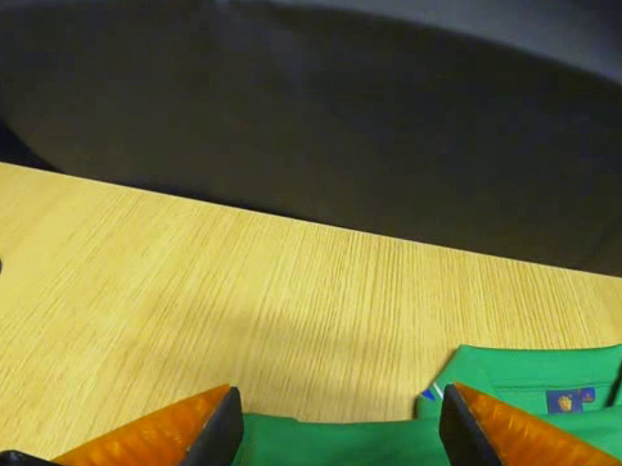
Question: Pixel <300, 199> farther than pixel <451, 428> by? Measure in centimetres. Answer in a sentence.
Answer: The difference in camera distance, pixel <300, 199> minus pixel <451, 428>, is 19.2 cm.

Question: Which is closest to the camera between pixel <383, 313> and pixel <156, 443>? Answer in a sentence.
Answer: In the depth comparison of pixel <383, 313> and pixel <156, 443>, the closer one is pixel <156, 443>.

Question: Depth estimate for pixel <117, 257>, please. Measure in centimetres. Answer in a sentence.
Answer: The camera sees pixel <117, 257> at a depth of 27.6 cm.

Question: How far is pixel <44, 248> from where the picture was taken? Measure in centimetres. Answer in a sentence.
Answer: In this image, the depth of pixel <44, 248> is roughly 27.0 cm.

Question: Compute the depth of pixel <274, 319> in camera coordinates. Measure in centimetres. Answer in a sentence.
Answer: In this image, the depth of pixel <274, 319> is roughly 25.3 cm.

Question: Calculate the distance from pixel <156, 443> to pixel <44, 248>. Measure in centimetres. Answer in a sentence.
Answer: The direct distance between pixel <156, 443> and pixel <44, 248> works out to 24.1 cm.

